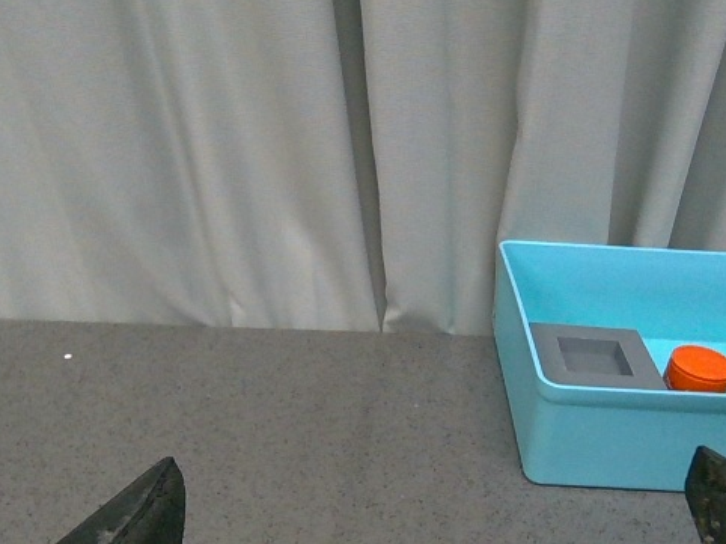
am i left of the blue box near (x=580, y=434)
Yes.
Suppose you drive the end effector forward by 37 cm. Would you still come up short of the blue box near (x=580, y=434)?
No.
